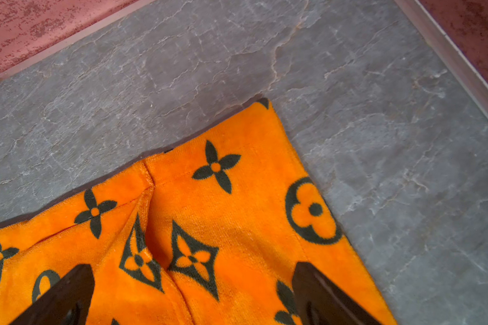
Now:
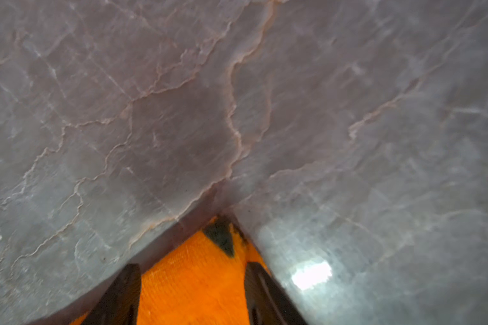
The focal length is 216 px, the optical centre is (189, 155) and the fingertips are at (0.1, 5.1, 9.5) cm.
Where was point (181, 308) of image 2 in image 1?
[238, 140]
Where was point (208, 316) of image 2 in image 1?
[250, 145]
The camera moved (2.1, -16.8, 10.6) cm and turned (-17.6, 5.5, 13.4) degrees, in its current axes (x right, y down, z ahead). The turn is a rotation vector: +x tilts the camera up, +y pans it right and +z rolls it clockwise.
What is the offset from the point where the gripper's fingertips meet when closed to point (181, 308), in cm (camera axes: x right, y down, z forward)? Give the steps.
In image 1: (238, 140)
Lens distortion: small
Corrected for the turn = (238, 140) rotated by (17.6, -5.5, -13.4) degrees = (206, 61)
Shift in y = 61 - 308 = -247 px
Pixels from centre = 61 - 155 = -94 px
Depth = (focal length * move down - pixels from centre * move ahead) / shift = (216 * (-16.8) - (-94) * 10.6) / (-247) = (-3628.8 - (-996.4)) / (-247) = -2632.4 / (-247) = 10.7 cm
Right of the camera ~ -0.4 cm
Down from the camera ~ 7.1 cm
From the fingertips = (right, down, depth) - fingertips = (-0.4, 7.1, 10.7) - (0.1, 5.1, 9.5) = (-0.5, 2.0, 1.2) cm
Between the fingers? no
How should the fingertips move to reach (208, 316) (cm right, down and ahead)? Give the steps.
In image 1: (250, 145)
Lens distortion: small
Corrected for the turn = (250, 145) rotated by (17.6, -5.5, -13.4) degrees = (220, 64)
Shift in y = 64 - 316 = -252 px
Pixels from centre = 64 - 155 = -91 px
Depth = (focal length * move down - pixels from centre * move ahead) / shift = (216 * (-16.8) - (-91) * 10.6) / (-252) = (-3628.8 - (-964.6)) / (-252) = -2664.2 / (-252) = 10.6 cm
Right of the camera ~ 0.9 cm
Down from the camera ~ 7.4 cm
From the fingertips = (right, down, depth) - fingertips = (0.9, 7.4, 10.6) - (0.1, 5.1, 9.5) = (0.8, 2.3, 1.1) cm
Between the fingers? no
